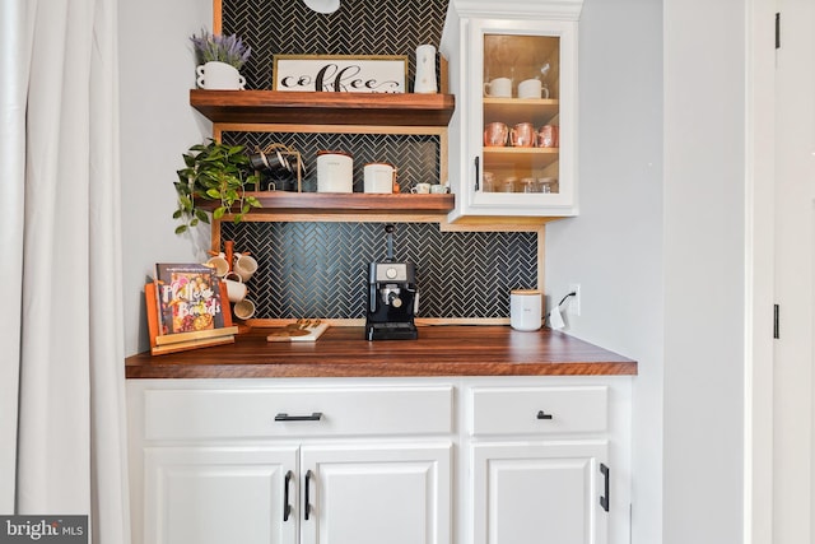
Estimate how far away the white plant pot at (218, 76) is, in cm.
149.5
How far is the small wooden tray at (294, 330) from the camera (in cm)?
148.2
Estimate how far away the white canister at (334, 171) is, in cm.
154.2
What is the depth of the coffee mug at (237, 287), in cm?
160.1
